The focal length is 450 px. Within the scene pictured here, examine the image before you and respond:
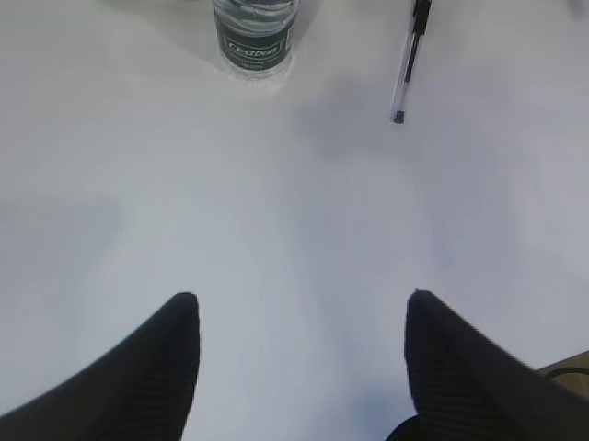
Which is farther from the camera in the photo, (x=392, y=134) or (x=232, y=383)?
(x=392, y=134)

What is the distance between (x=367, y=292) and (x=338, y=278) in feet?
0.086

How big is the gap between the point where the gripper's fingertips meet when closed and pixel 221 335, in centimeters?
24.6

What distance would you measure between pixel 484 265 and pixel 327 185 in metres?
0.147

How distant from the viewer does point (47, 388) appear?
33.3cm

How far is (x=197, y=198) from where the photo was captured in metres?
0.362

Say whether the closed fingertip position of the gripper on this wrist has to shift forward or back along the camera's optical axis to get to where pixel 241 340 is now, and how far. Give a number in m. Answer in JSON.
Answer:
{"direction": "forward", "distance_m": 0.230}

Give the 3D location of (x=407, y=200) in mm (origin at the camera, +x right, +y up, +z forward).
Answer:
(94, 4, 378)

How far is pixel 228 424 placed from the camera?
342mm

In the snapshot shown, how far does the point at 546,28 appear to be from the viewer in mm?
413

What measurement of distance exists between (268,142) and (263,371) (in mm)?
181

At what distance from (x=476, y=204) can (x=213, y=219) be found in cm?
21.9

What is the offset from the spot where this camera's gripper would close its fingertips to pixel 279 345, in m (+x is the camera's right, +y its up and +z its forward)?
(-0.014, -0.077, 0.232)

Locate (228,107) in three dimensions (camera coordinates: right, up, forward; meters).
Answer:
(-0.055, 0.081, 0.374)

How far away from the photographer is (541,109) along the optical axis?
0.401 m

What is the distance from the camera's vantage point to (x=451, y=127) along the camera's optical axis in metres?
0.391

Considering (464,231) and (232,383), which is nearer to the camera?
(232,383)

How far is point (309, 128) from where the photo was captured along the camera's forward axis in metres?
0.379

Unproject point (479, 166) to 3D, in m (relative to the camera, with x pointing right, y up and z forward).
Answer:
(0.157, 0.034, 0.388)

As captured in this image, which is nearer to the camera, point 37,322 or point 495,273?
point 37,322

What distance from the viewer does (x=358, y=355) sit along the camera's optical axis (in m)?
0.358

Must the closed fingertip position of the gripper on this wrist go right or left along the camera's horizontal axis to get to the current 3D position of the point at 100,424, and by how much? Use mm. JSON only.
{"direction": "left", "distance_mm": 30}

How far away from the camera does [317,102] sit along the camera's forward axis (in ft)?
1.255

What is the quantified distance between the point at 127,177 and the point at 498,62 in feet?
1.089

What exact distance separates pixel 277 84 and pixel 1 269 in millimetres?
256
